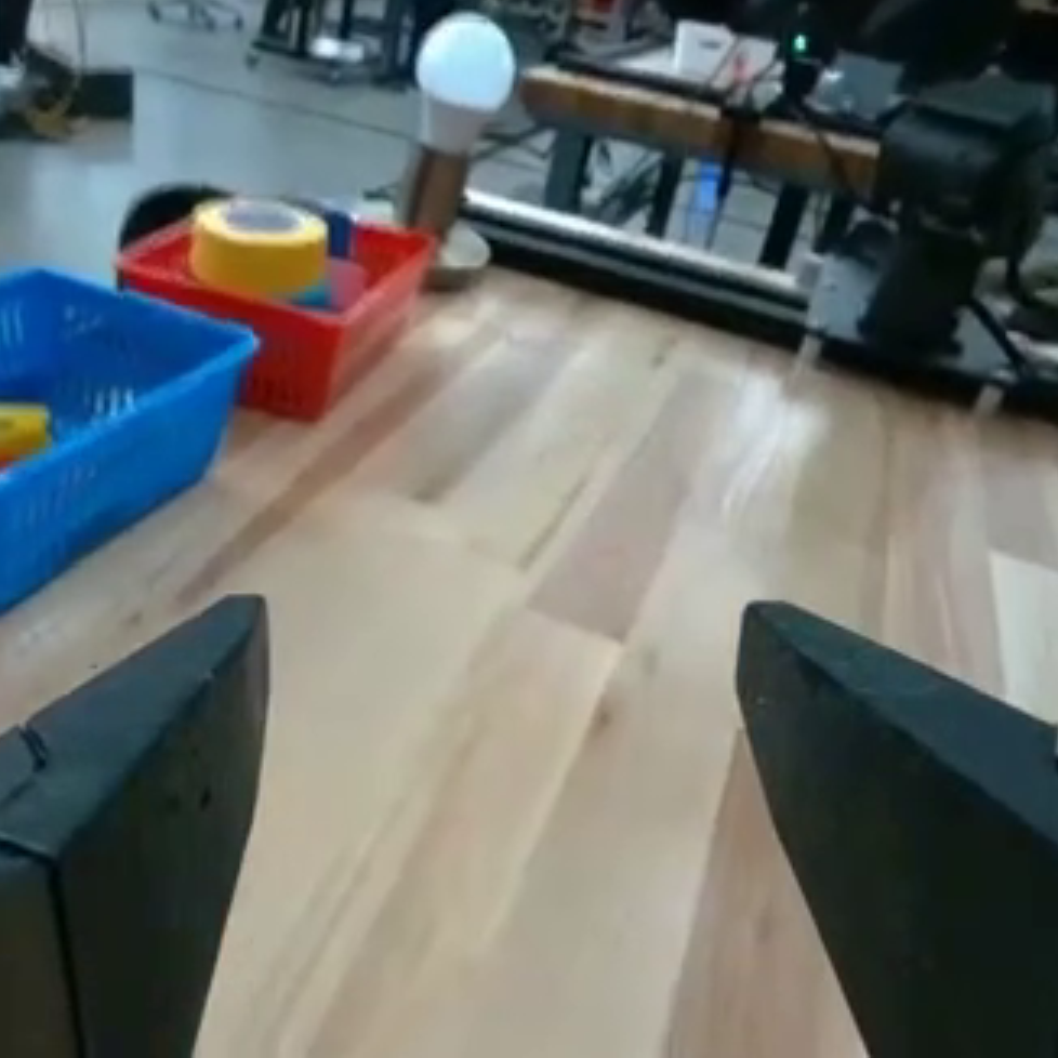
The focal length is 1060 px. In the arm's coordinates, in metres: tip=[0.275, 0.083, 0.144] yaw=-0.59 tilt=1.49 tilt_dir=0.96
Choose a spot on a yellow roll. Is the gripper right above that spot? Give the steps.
Yellow roll: at (261, 241)
Going straight down, the gripper lands: below the picture
Gap right in the picture: about -0.071 m
Gap up in the picture: about 0.371 m
Picture right, in the arm's axes = (cos(yaw), sin(yaw)) = (cos(-0.59), sin(-0.59)) = (0.831, -0.556)
Picture up, in the arm's axes = (-sin(yaw), cos(yaw)) = (0.556, 0.831)
Move = gap right * picture right + gap up * picture up = -0.071 * (0.831, -0.556) + 0.371 * (0.556, 0.831) = (0.147, 0.348) m
New position = tip + move = (0.275, 0.083) + (0.147, 0.348) = (0.422, 0.431) m
Length of the move = sqrt(0.147^2 + 0.348^2) = 0.378 m
Lined up (within 0.02 m)? 0.378 >= 0.02, so no
